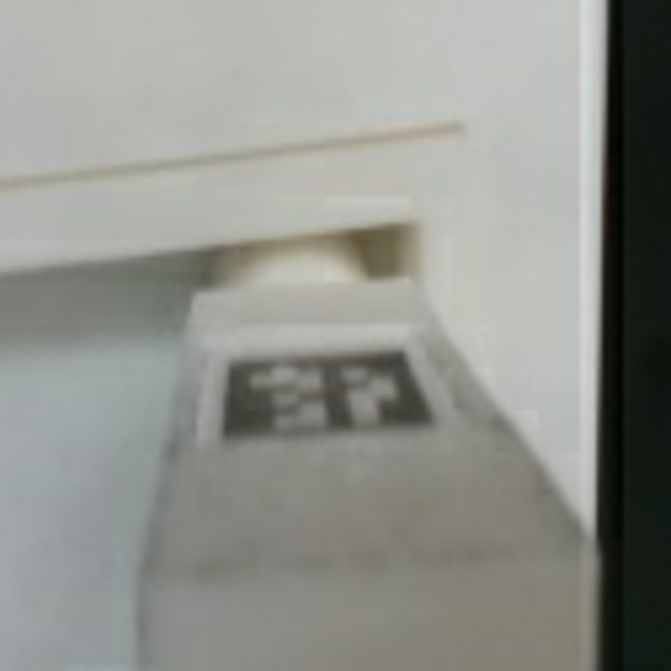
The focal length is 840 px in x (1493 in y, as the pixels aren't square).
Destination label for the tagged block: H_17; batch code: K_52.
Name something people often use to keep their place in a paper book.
A bookmark
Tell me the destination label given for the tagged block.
The destination label for the tagged block is H_17.
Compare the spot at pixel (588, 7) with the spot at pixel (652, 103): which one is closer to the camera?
the spot at pixel (588, 7)
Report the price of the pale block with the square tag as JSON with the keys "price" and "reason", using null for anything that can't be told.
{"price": null, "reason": "The photo doesn't show what the block cost."}
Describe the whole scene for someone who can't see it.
This is a blurry close-up of a pale grey block with a patterned tag, in front of a white surface with a thin line across it. A rounded, cream-coloured shape shows just behind the block. There is a dark strip down the right side and a pale bluish area at the lower left.
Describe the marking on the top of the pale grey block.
It has a dark tag patterned with small, blocky light patches.
